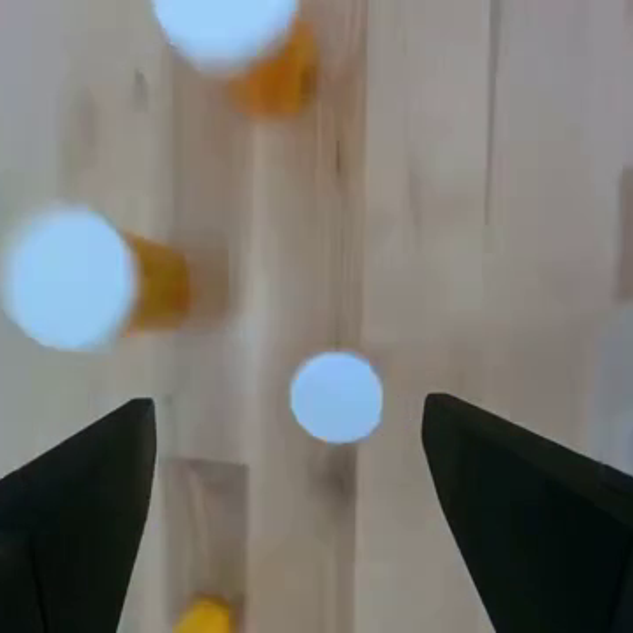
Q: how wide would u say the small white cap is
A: roughly 0.026m
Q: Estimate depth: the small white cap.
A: 0.162m.
